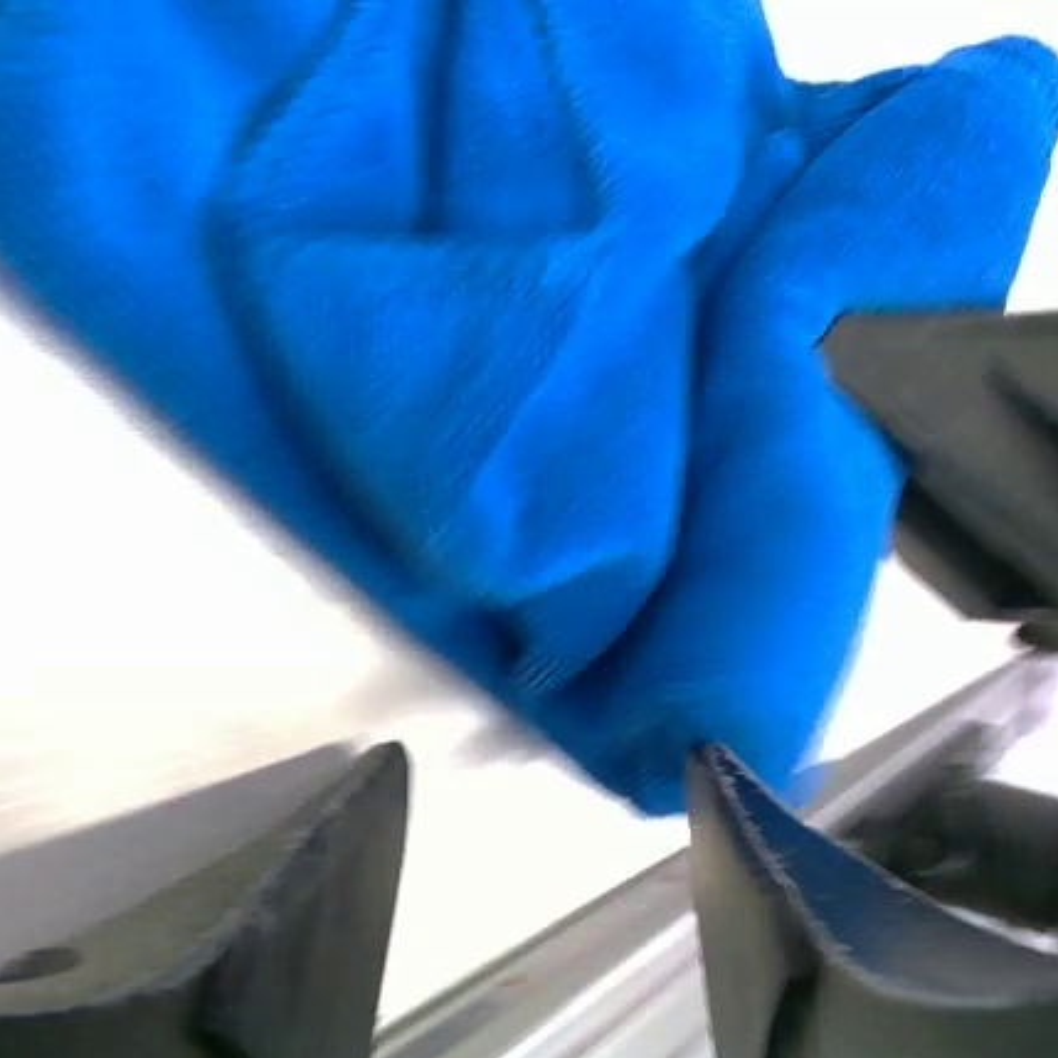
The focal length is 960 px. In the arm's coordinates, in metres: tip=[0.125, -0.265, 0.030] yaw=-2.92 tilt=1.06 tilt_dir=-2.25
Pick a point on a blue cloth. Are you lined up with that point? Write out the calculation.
Blue cloth: at (479, 277)
Spot straight below the gripper: (428, 719)
Error right in the picture ≈ -0.007 m (as if seen from straight overhead; perspective puts the point's pixel right of the landing spot)
Error up in the picture ≈ 0.070 m
Picture right, in the arm's axes = (cos(yaw), sin(yaw)) = (cos(-2.92), sin(-2.92)) = (-0.976, -0.220)
Picture up, in the arm's axes = (-sin(yaw), cos(yaw)) = (0.220, -0.976)
Move = error right × picture right + error up × picture up = -0.007 × (-0.976, -0.220) + 0.070 × (0.220, -0.976) = (0.022, -0.067) m
Target = tip + move = (0.125, -0.265) + (0.022, -0.067) = (0.147, -0.332) m
Distance to move = √(0.022² + (-0.067)²) = 0.071 m
Lined up (within 0.02 m)? 0.071 ≥ 0.02, so no
